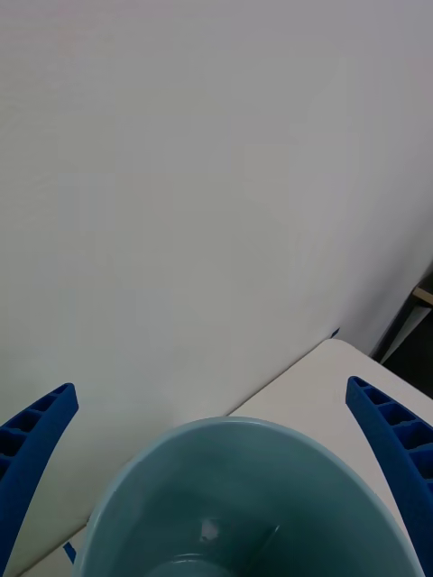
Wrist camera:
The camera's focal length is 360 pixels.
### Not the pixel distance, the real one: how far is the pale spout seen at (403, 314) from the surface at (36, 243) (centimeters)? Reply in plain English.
This image doesn't seem to have a pale spout in it.

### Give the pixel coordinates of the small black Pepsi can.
No small black Pepsi can in view, so I can't say.

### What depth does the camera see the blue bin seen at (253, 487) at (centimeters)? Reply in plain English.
I'd say 24.3 centimetres.

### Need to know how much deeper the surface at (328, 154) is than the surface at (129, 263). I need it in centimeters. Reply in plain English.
About 9.5 centimetres.

